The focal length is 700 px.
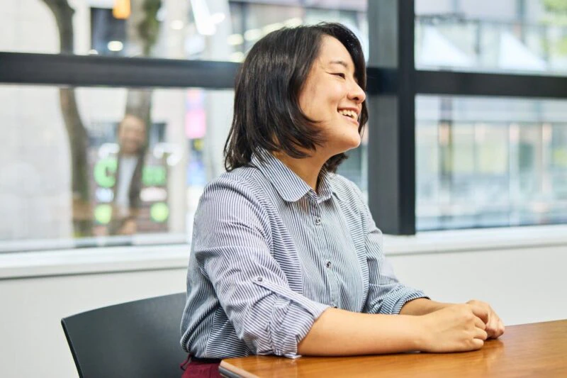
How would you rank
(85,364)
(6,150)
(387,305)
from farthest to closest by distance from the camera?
(6,150) > (387,305) > (85,364)

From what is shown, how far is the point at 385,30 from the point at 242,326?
2038mm

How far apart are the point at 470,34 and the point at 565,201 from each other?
101cm

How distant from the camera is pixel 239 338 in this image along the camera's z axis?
130cm

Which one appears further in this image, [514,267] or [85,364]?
[514,267]

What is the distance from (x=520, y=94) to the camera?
127 inches

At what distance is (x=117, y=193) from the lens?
9.00 ft

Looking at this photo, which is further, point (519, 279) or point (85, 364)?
point (519, 279)

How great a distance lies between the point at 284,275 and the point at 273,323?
0.47ft

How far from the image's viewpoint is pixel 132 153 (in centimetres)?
277

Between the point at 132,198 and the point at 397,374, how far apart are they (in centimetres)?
191

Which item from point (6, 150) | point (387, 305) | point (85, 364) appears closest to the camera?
point (85, 364)

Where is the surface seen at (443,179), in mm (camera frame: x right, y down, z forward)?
(757, -44, 3305)

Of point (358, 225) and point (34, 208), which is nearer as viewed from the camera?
point (358, 225)

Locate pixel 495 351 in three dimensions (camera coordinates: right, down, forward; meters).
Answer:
(0.37, 0.28, 1.20)

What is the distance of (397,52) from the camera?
2883mm

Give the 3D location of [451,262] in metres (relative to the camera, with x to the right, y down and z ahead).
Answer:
(0.69, 0.30, 2.86)

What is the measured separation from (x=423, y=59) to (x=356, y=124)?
1.77m

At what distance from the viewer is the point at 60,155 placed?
2664 mm

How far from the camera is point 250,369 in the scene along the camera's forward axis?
104 centimetres

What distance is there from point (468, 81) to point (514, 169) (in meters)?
0.63

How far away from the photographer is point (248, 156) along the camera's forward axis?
1.53m

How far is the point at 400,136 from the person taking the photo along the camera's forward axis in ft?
9.52
